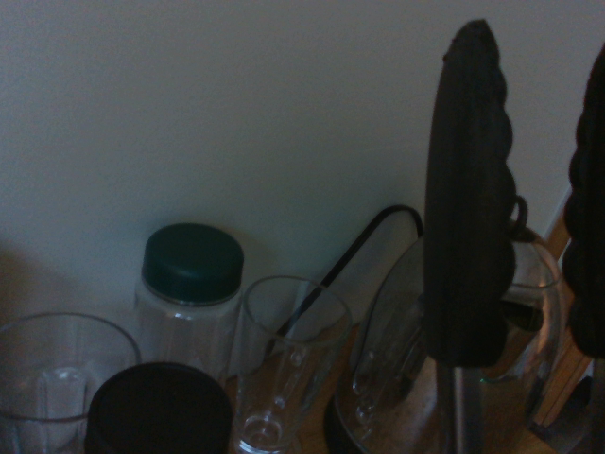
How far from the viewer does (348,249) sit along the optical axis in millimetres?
520

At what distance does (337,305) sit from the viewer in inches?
17.34

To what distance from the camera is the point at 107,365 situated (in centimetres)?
38.0

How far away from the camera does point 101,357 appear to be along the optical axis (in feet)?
1.242

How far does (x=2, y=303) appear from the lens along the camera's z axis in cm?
34.8

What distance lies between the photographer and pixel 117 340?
381 mm
